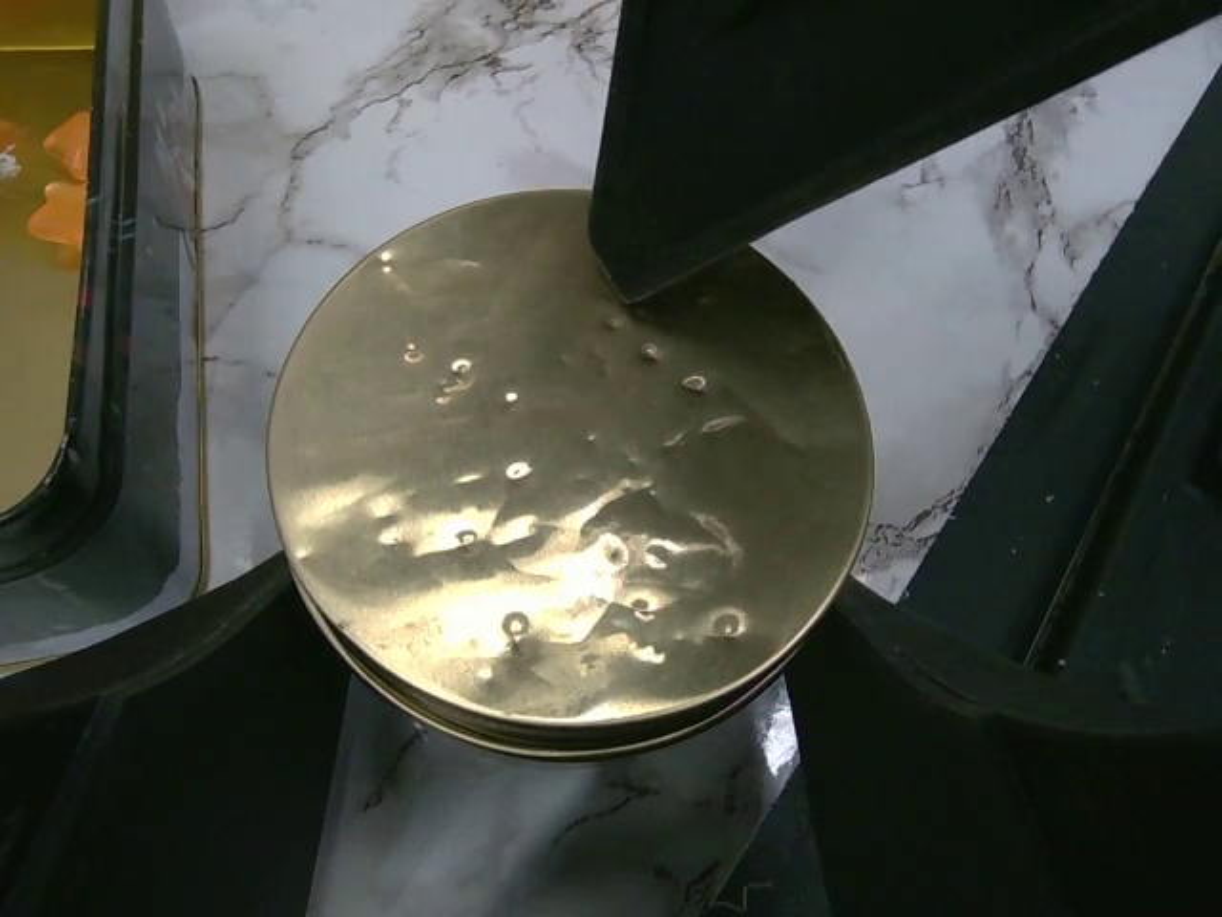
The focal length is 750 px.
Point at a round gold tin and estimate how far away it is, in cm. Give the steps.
Location: (573, 459)
Edges: (282, 378), (844, 576)
Span in the image = √((844 − 282)² + (576 − 378)²) = 596 px
Real span ≈ 7.8 cm
Distance from the camera = focal length × real span ÷ span in the image = 750 × 7.8 ÷ 596 = 9.8 cm
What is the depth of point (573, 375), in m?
0.103
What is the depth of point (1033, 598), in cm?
18.0
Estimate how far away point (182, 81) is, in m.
0.194
